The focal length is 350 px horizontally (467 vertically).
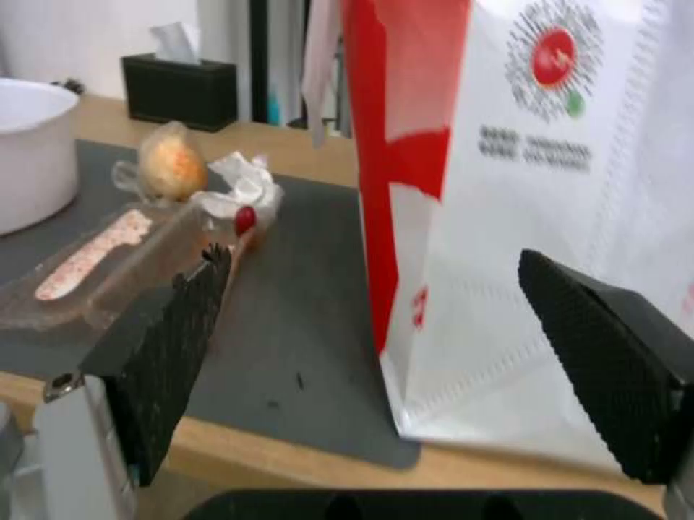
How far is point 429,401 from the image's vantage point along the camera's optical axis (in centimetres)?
24.3

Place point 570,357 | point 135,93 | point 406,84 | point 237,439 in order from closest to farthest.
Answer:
point 570,357 < point 406,84 < point 237,439 < point 135,93

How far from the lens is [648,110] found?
18.0 centimetres

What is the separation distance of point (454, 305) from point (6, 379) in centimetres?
32.6

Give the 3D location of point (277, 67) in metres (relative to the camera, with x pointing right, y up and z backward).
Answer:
(-0.225, 0.440, -1.086)

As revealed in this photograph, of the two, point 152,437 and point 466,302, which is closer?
point 152,437

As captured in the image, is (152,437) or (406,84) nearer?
(152,437)

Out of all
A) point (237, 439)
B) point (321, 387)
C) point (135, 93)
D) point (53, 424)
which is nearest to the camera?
point (53, 424)

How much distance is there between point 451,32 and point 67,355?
33.1 centimetres

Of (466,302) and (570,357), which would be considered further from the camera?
(466,302)

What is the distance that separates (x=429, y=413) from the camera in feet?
0.805

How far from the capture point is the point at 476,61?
18.3 cm

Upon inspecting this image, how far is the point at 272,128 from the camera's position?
83.4cm

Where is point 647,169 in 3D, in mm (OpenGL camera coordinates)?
(158, 35, -186)

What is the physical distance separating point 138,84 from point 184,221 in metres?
0.479

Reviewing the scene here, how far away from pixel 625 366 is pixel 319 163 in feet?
2.043

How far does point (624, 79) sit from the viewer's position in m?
0.178

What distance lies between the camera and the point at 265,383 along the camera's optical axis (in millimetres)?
280

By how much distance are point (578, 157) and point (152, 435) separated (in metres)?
0.211

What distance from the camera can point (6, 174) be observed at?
36.4 cm

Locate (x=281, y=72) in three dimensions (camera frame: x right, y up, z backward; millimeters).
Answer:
(-225, 456, -1155)

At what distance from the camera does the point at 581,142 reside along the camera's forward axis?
0.611ft

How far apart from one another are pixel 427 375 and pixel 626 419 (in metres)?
0.163
